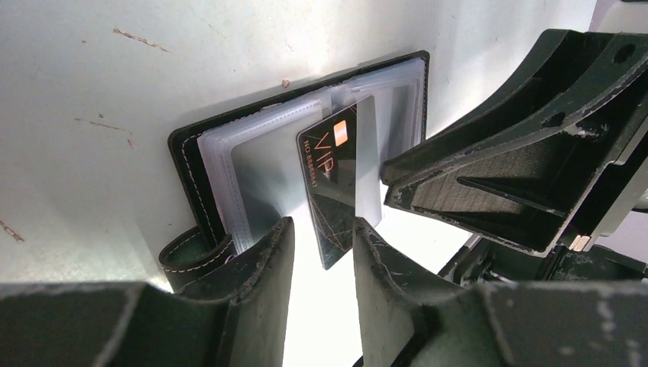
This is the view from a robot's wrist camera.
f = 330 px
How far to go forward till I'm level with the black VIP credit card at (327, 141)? 3.3 cm
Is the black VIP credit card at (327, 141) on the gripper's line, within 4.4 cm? yes
